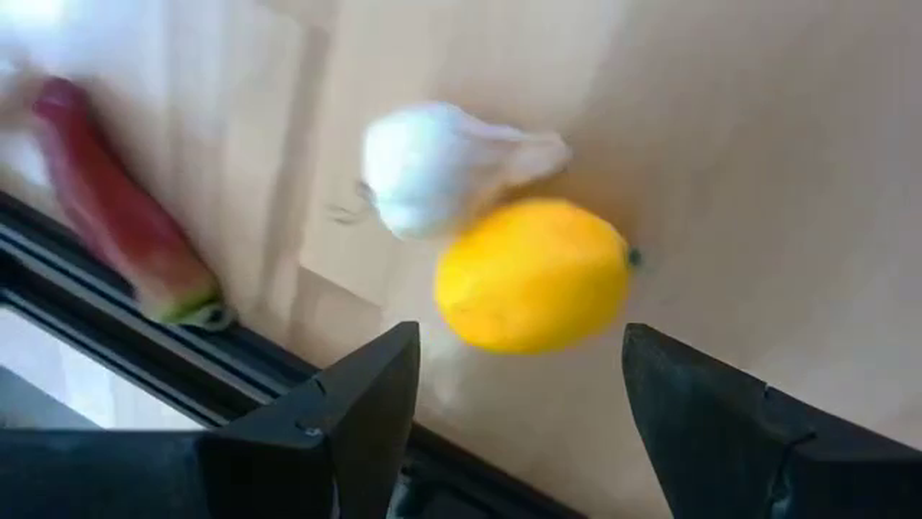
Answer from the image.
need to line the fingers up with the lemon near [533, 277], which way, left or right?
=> right
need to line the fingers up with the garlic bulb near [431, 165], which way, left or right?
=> left
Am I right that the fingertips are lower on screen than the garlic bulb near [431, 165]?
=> yes
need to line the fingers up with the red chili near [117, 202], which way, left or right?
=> left
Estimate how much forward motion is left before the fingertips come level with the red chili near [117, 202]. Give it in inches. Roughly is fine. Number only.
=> 5
